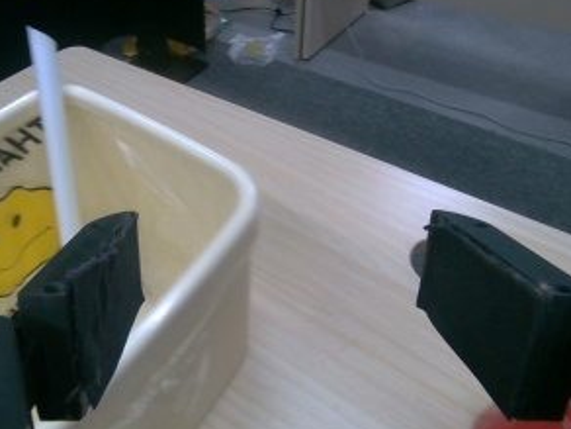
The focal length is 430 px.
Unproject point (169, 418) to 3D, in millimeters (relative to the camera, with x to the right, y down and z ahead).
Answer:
(-56, 98, 202)

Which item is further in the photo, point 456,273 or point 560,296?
point 456,273

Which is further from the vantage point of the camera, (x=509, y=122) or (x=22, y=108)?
(x=509, y=122)

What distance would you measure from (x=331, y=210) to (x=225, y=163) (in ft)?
0.639

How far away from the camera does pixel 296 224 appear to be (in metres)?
0.364

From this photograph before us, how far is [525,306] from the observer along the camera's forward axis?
0.240 feet

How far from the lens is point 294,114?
1.481 metres

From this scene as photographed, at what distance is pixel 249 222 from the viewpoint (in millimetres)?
177

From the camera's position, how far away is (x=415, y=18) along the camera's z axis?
1962mm

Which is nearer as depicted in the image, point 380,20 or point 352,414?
point 352,414

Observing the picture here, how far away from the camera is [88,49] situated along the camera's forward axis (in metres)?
0.546

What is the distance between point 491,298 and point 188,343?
0.123m

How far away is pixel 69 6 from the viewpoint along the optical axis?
46.32 inches

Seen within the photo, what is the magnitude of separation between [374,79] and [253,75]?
460 millimetres

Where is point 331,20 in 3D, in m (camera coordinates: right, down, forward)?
(0.185, -0.795, 1.751)

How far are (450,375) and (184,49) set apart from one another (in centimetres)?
162.4

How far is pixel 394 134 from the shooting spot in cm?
143.3

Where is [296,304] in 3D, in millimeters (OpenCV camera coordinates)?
(7, 66, 315)

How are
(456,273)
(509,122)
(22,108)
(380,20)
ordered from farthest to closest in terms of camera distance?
(380,20), (509,122), (22,108), (456,273)

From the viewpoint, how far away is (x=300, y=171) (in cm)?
40.6

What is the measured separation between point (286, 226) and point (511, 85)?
1592mm

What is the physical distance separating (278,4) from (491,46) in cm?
95.4

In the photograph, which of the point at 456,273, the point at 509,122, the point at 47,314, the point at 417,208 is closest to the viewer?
the point at 47,314
